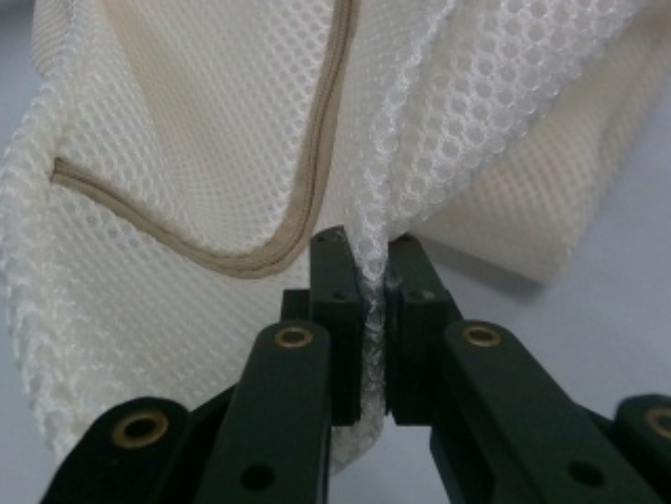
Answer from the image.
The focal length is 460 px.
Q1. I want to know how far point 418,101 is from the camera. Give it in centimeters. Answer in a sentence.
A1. It's 10.2 cm away.

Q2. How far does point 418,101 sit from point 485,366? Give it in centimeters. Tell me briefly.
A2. Roughly 6.3 cm.

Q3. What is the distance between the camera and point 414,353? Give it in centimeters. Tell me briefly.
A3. About 7.7 cm.

